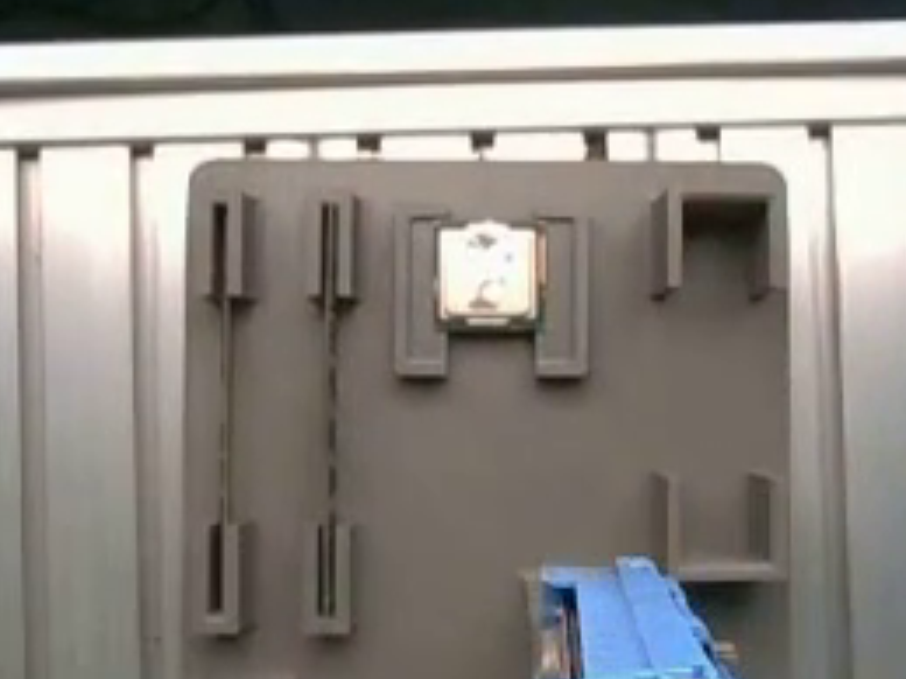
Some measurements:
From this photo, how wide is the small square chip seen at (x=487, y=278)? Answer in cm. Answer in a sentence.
The span of the small square chip seen at (x=487, y=278) from edge to edge is 3.3 centimetres.
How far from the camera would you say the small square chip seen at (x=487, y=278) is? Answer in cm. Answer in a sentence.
The small square chip seen at (x=487, y=278) is at a depth of 46.4 centimetres.
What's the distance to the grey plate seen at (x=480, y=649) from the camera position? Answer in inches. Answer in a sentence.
The grey plate seen at (x=480, y=649) sits 18.5 inches from the camera.
